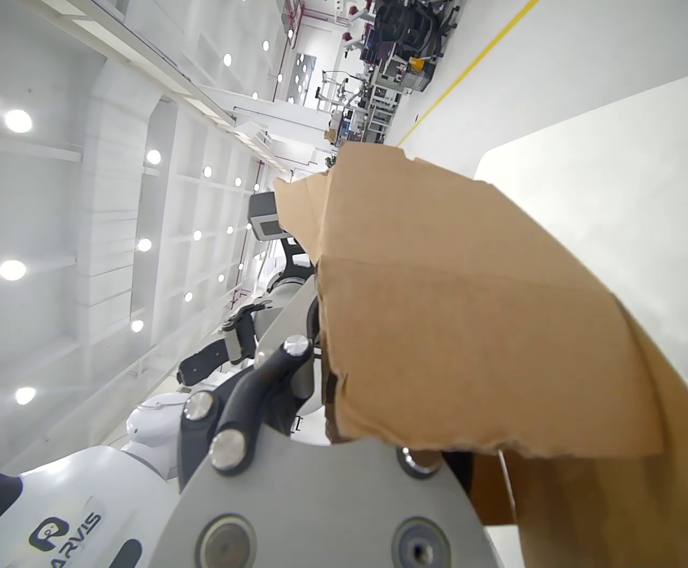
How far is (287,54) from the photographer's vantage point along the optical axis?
6048mm

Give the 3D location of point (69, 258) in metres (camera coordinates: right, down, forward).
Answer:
(-3.814, -0.184, 3.442)

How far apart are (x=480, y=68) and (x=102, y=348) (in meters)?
6.15

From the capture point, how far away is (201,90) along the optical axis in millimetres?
4449

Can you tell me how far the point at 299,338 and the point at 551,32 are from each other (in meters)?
2.06

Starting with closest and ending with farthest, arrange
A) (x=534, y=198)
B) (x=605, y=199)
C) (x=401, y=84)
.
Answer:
(x=605, y=199) → (x=534, y=198) → (x=401, y=84)

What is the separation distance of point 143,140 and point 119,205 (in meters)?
1.13

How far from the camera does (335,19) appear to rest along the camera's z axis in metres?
5.64

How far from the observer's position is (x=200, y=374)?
17.8 cm

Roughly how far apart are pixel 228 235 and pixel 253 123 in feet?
9.57

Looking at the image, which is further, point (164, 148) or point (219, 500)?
point (164, 148)

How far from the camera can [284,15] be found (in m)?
5.69

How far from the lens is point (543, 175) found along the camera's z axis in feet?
1.27

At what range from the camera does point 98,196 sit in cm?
352.9

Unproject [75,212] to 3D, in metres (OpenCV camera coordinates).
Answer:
(-3.659, -0.831, 3.378)

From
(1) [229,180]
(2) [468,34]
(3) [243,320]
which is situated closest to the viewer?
(3) [243,320]

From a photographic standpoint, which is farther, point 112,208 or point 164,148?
point 164,148

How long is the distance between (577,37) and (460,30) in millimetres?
2062

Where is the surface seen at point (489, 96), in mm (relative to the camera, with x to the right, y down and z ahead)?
(1088, -1235, 1710)

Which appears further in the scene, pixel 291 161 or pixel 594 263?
pixel 291 161

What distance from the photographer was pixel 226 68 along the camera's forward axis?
4764 mm

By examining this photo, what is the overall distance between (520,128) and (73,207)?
5085 mm

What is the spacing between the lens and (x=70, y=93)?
2.80 metres
